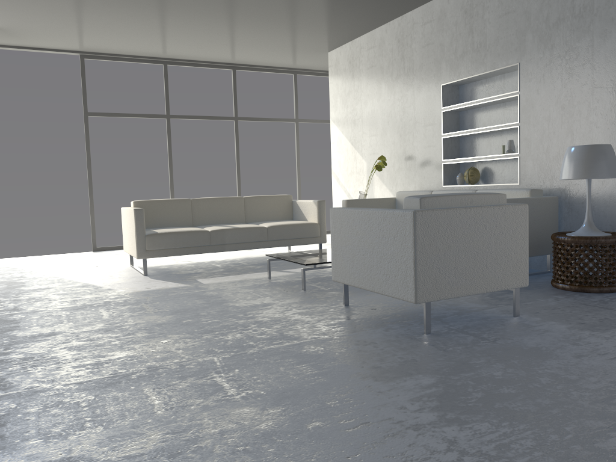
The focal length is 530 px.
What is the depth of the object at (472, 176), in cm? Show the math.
Endpoints: (472, 166), (472, 184)
Actual span ~ 17.2 cm
Span in pixels = 184 - 166 = 18 px
Depth = focal length * actual span / span in pixels = 530 * 17.2 / 18 = 506.4 cm
